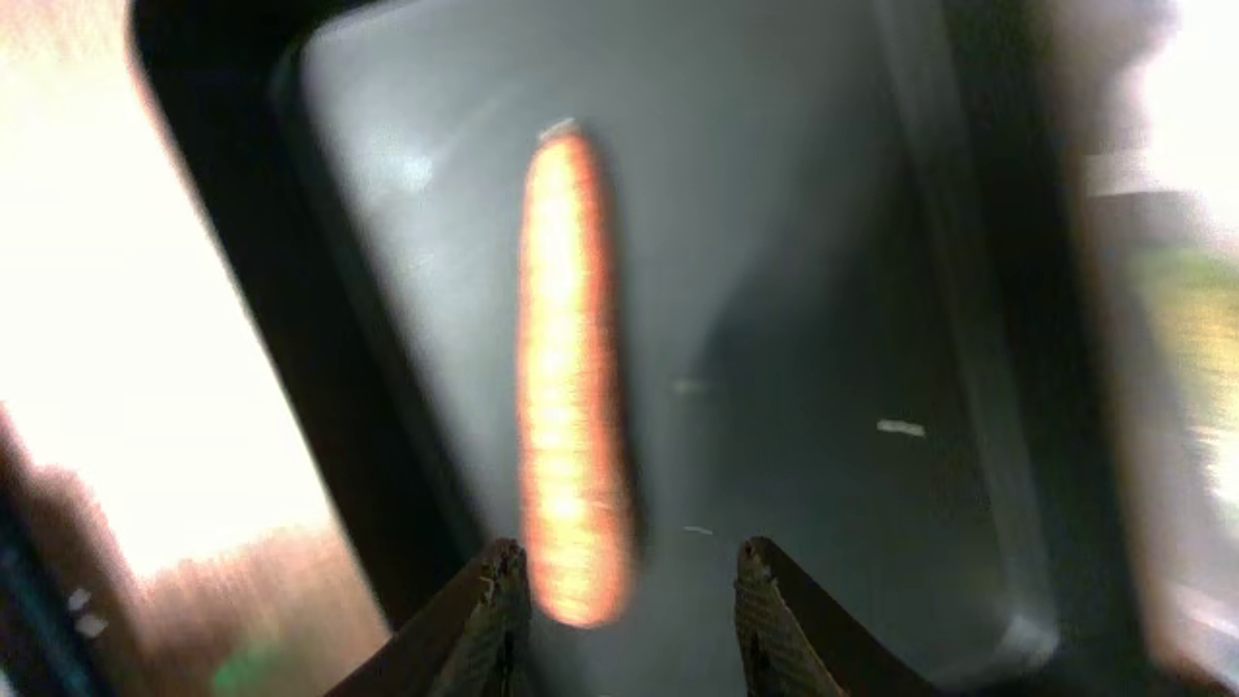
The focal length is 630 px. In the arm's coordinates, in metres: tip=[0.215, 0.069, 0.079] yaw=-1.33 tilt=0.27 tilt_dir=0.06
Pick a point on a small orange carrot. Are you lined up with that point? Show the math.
Small orange carrot: at (574, 483)
Spot straight below the gripper: (606, 421)
Offset right in the image ≈ -0.009 m
Offset up in the image ≈ -0.014 m
Image right, in the arm's axes = (cos(yaw), sin(yaw)) = (cos(-1.33), sin(-1.33)) = (0.238, -0.971)
Image up, in the arm's axes = (-sin(yaw), cos(yaw)) = (0.971, 0.238)
Move = offset right × image right + offset up × image up = -0.009 × (0.238, -0.971) + (-0.014) × (0.971, 0.238) = (-0.016, 0.005) m
New position = tip + move = (0.215, 0.069) + (-0.016, 0.005) = (0.199, 0.074) m
Distance to move = √((-0.016)² + 0.005²) = 0.017 m
Lined up (within 0.02 m)? 0.017 < 0.02, so yes
